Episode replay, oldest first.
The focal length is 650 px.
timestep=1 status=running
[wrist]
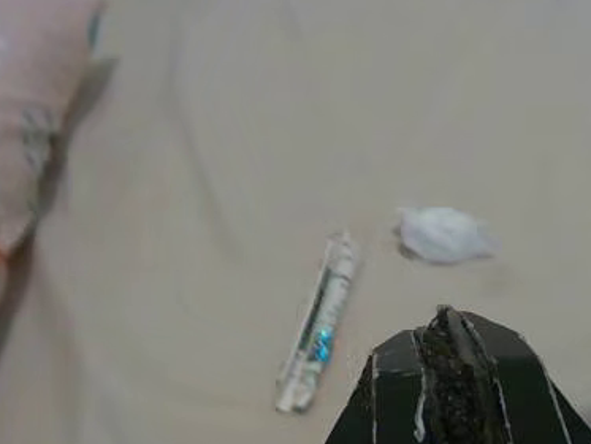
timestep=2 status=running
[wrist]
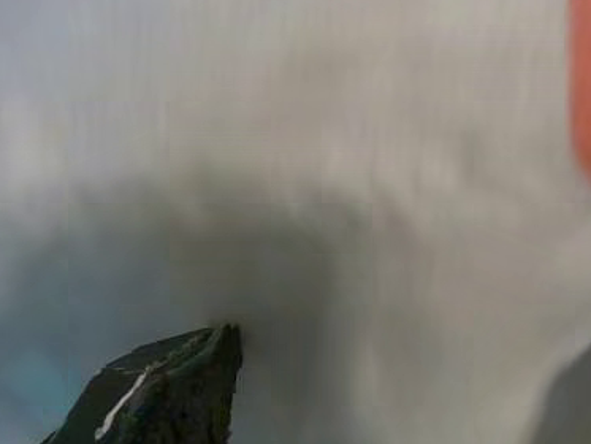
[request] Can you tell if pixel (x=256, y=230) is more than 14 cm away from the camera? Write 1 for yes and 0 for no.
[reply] 0
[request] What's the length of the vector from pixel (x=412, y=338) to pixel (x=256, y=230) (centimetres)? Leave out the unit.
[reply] 3.1
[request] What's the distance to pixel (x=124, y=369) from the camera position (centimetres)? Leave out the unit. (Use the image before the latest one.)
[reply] 30.7
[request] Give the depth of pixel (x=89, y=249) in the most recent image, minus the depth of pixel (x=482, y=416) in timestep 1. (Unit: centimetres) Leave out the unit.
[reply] 3.5
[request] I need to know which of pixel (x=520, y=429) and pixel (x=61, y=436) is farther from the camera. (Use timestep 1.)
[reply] pixel (x=61, y=436)
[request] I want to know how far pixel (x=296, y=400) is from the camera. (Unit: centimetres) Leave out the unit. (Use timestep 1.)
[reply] 27.4
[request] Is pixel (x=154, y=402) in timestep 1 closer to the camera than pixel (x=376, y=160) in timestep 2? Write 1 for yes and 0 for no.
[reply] 0
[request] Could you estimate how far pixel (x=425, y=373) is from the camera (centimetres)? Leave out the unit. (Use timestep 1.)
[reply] 7.8
